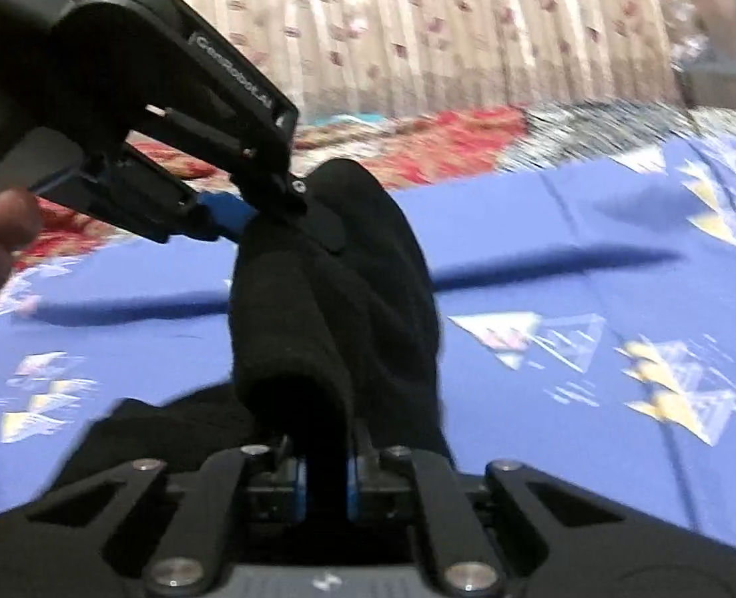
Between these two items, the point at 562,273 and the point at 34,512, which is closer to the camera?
the point at 34,512

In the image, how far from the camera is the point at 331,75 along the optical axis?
1200mm

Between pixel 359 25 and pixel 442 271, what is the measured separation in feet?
3.23

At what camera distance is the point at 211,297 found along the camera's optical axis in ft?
1.62

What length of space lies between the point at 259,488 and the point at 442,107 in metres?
1.23

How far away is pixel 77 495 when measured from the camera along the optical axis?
0.07 meters

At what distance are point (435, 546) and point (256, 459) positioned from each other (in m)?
0.05

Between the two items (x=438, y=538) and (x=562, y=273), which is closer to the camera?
(x=438, y=538)

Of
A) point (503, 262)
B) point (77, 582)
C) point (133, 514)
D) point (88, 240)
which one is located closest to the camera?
point (77, 582)

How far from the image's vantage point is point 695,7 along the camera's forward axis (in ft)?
2.98

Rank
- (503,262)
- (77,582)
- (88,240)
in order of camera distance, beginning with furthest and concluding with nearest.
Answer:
(88,240), (503,262), (77,582)

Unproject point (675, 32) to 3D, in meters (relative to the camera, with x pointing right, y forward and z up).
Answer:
(0.778, 0.953, 0.676)

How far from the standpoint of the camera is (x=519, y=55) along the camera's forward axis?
3.607 feet

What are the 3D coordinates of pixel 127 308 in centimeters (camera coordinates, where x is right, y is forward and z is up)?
(-27.0, 51.9, -0.8)

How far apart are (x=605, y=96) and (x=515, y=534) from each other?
4.179 feet

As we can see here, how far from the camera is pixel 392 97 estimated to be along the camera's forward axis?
1197 millimetres

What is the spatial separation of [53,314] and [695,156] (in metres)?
0.81

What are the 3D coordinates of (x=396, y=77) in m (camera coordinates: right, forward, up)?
(0.077, 1.179, 0.561)

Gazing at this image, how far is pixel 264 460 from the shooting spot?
9.8 cm

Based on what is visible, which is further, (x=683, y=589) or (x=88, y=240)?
(x=88, y=240)

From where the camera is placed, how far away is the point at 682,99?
1003mm

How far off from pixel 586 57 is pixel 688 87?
0.909ft

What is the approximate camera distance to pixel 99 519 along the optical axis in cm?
6.3
